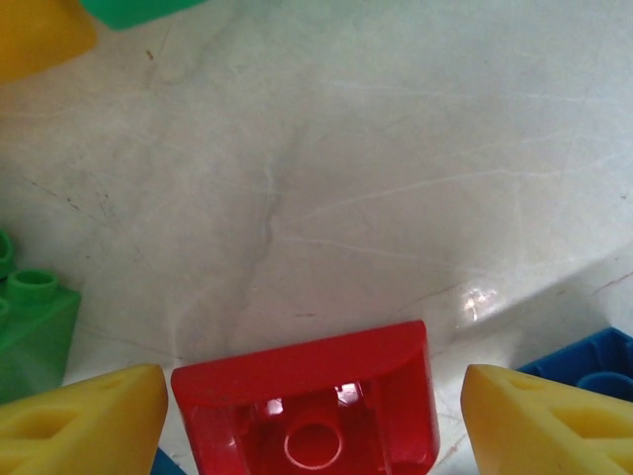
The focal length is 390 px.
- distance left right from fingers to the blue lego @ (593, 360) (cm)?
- Best guess: 7.1 cm right.
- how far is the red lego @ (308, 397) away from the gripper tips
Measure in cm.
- About 0.7 cm straight-line.
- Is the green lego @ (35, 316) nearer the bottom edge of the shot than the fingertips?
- No.
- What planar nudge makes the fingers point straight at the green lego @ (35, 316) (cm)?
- Jog 5.9 cm left and 2.2 cm up.
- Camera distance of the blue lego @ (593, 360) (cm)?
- Approximately 9.8 cm.
